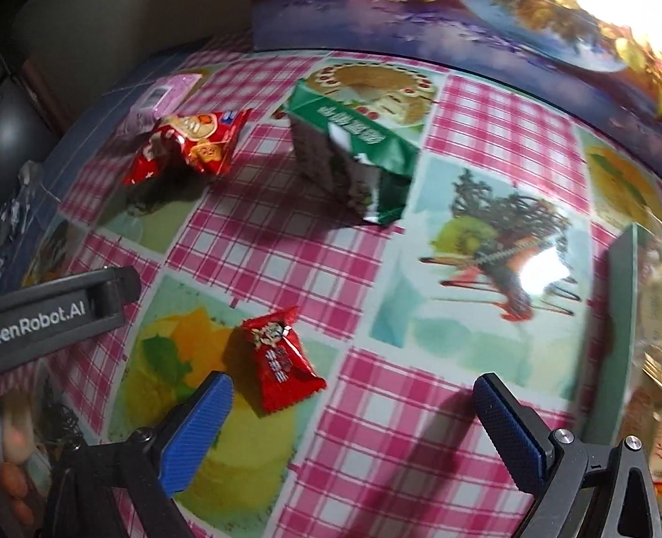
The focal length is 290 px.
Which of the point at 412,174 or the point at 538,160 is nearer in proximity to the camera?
the point at 412,174

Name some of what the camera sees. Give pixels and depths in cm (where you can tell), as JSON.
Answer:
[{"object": "pink packet", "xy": [160, 99], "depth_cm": 20.5}, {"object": "large red packet", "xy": [191, 146], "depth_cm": 15.4}, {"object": "green biscuit pack", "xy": [353, 157], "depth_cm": 11.6}, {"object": "tray", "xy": [625, 324]}, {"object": "small red candy", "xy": [280, 362], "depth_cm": 11.3}]

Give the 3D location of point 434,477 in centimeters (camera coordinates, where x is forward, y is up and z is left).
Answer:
(9.4, -8.8, -4.3)

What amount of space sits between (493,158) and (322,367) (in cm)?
16.3

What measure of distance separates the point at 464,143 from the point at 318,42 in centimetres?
21.1

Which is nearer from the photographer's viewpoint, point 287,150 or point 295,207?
point 295,207

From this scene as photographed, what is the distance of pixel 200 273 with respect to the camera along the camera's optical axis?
0.150 m

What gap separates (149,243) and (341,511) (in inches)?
7.55

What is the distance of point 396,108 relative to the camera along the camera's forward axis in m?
0.186

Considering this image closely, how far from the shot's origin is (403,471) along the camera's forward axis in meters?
0.097

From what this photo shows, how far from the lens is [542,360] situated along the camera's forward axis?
4.17 inches

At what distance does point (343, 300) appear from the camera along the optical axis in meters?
0.133

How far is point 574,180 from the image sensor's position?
5.67 inches

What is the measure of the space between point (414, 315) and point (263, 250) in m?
0.084

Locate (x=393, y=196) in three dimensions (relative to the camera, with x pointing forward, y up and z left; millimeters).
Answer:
(132, 35, -29)

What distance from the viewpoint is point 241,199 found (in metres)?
0.168

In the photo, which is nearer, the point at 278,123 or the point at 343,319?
the point at 343,319

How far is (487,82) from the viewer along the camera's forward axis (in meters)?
0.199
